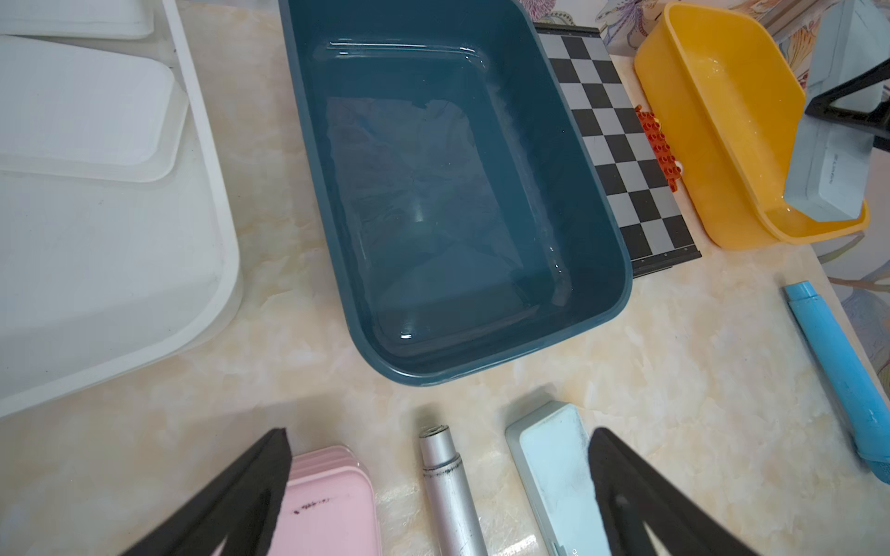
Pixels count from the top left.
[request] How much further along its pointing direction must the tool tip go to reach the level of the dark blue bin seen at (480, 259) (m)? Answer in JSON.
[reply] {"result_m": 0.219}
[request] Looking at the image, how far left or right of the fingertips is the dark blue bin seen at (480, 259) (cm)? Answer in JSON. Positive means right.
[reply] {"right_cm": 3.9}
